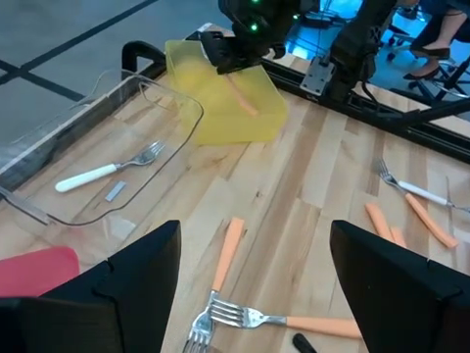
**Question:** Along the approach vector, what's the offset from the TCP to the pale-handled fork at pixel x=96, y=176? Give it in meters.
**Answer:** About 0.337 m along the axis.

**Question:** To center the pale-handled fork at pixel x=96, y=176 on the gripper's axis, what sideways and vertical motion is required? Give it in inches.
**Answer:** Move 8.0 in to the left and 3.9 in down.

